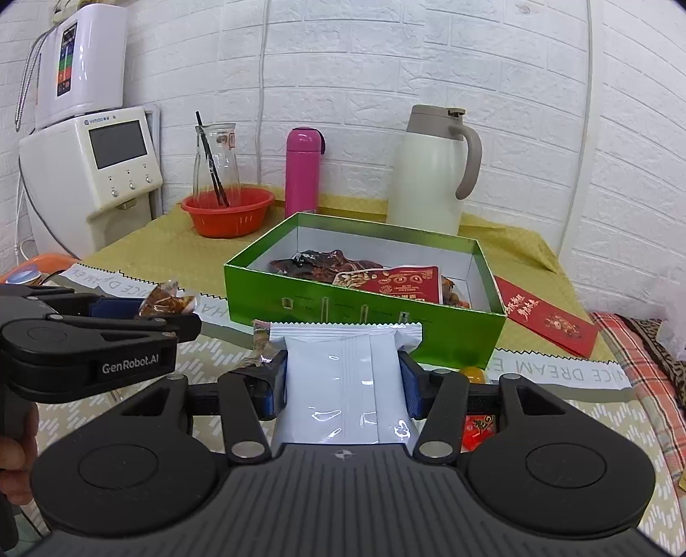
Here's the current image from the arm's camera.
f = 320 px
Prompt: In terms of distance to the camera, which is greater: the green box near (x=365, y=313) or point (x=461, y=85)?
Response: I'd go with point (x=461, y=85).

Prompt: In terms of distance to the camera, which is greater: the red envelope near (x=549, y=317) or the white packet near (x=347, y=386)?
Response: I'd go with the red envelope.

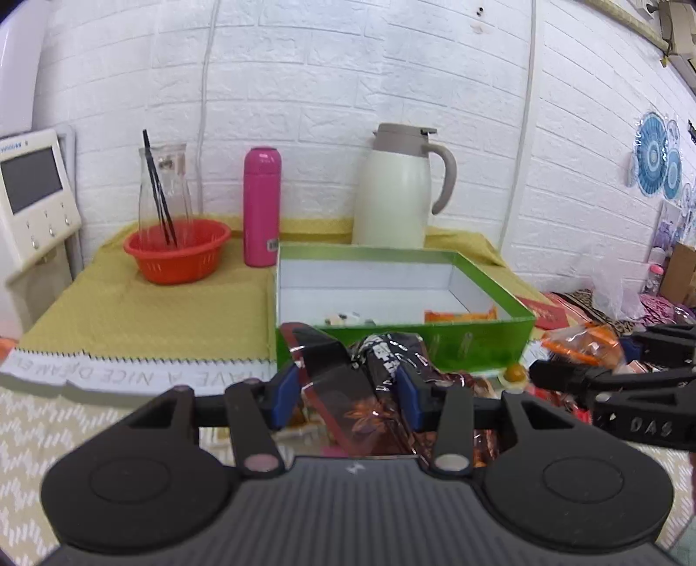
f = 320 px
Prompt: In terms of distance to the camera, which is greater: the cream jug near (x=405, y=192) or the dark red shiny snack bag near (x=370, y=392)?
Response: I'd go with the cream jug.

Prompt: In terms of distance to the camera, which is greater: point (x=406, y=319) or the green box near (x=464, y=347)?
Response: I'd go with point (x=406, y=319).

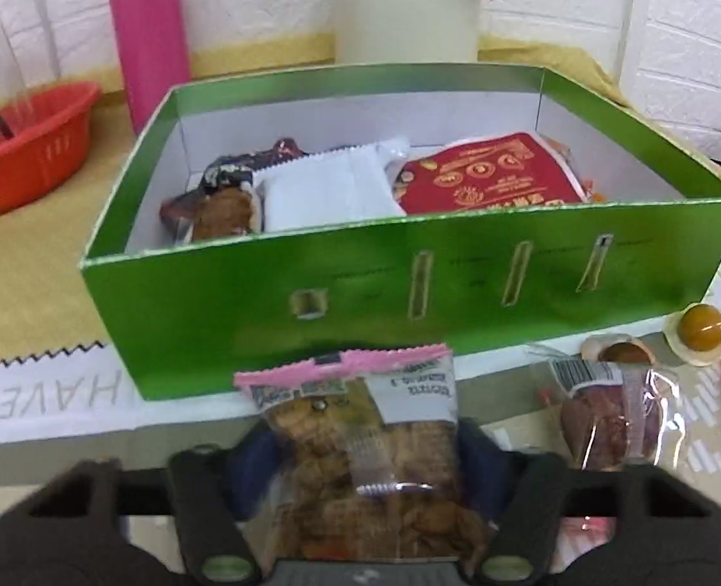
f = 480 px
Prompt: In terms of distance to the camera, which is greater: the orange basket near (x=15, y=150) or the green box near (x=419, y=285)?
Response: I'd go with the orange basket.

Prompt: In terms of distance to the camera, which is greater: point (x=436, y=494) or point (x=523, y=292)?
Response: I'd go with point (x=523, y=292).

